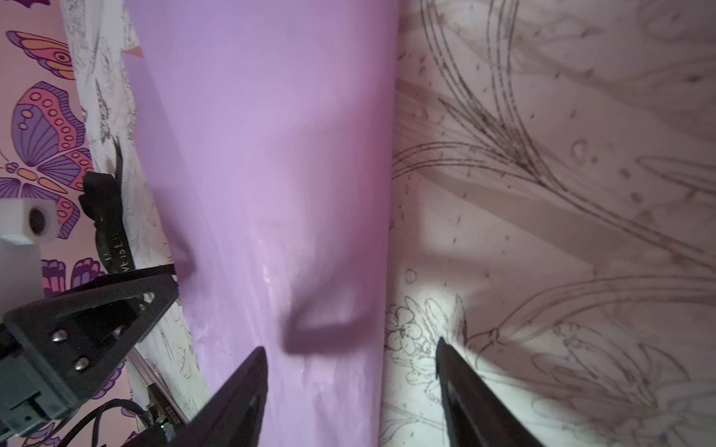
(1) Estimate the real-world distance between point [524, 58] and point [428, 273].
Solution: 3.0 inches
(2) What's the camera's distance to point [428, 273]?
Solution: 4.2 inches
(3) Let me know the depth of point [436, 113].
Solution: 3.7 inches
